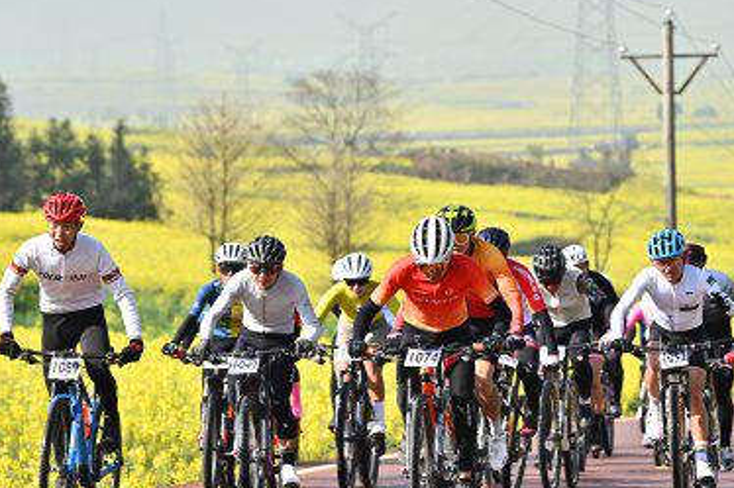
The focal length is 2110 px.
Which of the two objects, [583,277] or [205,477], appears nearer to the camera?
[205,477]

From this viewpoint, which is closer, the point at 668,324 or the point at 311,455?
the point at 668,324

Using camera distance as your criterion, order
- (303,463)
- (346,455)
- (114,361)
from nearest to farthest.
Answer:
(114,361) < (346,455) < (303,463)

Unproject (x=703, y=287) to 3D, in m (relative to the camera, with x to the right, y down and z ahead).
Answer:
(2.43, 0.31, 15.18)

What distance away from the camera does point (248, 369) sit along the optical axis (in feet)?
46.5

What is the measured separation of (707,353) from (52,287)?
475 centimetres

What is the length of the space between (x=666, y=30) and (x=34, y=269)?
3373 cm

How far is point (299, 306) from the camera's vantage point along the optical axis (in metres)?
14.9

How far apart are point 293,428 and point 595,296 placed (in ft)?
16.1

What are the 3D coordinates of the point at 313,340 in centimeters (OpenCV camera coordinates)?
(-37, 66, 1454)

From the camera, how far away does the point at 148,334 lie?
5381 centimetres

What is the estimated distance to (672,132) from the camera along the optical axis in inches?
1694

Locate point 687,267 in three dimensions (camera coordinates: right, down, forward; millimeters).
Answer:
(2337, 172, 15329)

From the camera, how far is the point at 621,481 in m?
17.7

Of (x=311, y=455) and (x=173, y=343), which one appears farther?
(x=311, y=455)

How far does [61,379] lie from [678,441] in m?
4.29

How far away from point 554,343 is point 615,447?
666 centimetres

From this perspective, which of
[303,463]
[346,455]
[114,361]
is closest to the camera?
[114,361]

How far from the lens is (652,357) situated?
1500 centimetres

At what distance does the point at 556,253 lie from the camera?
18152 mm

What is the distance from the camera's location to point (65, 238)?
523 inches

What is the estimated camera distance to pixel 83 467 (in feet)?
43.3

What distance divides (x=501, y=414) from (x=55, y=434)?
9.99 ft
